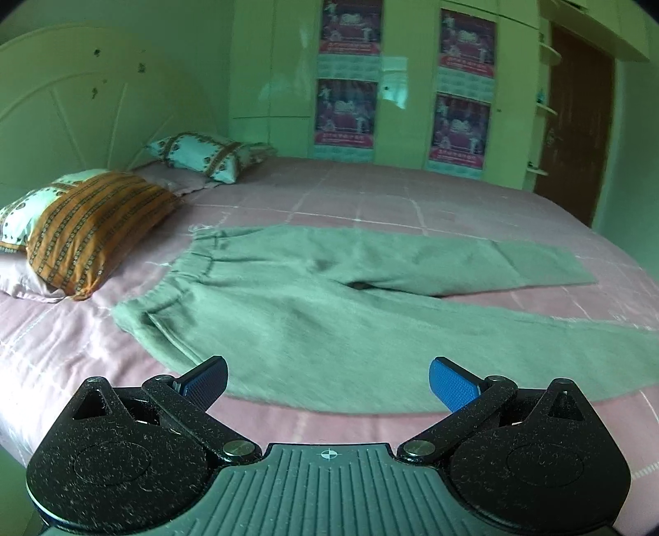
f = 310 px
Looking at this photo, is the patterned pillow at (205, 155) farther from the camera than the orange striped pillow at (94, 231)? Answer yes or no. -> Yes
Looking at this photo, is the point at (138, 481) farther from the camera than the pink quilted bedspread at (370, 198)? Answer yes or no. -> No
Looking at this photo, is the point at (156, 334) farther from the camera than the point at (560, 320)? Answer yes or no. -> No
